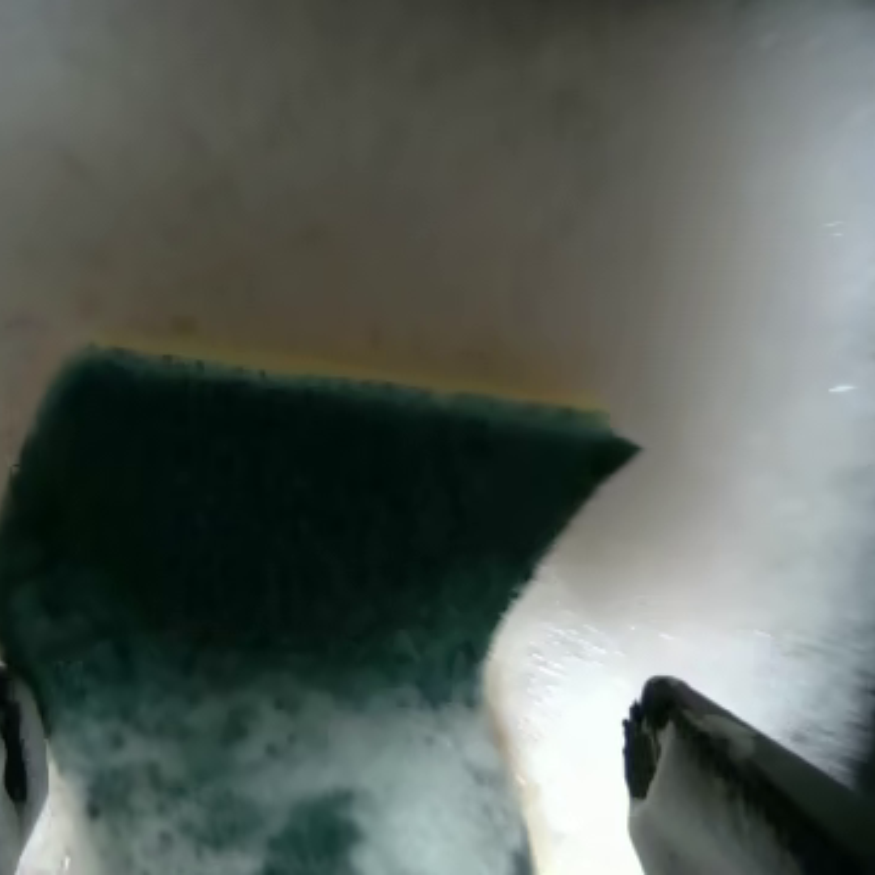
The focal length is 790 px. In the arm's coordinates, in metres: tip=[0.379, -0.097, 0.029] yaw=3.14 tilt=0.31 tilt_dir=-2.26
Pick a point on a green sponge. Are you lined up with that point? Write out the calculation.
Green sponge: at (273, 535)
Where the gripper would land: (319, 708)
Offset right in the picture ≈ -0.005 m
Offset up in the picture ≈ 0.023 m
Picture right, in the arm's axes = (cos(yaw), sin(yaw)) = (cos(3.14), sin(3.14)) = (-1.000, 0.002)
Picture up, in the arm's axes = (-sin(yaw), cos(yaw)) = (-0.002, -1.000)
Move = offset right × picture right + offset up × picture up = -0.005 × (-1.000, 0.002) + 0.023 × (-0.002, -1.000) = (0.005, -0.023) m
Target = tip + move = (0.379, -0.097) + (0.005, -0.023) = (0.384, -0.120) m
Length of the move = √(0.005² + (-0.023)²) = 0.024 m
Lined up (within 0.02 m)? 0.024 ≥ 0.02, so no
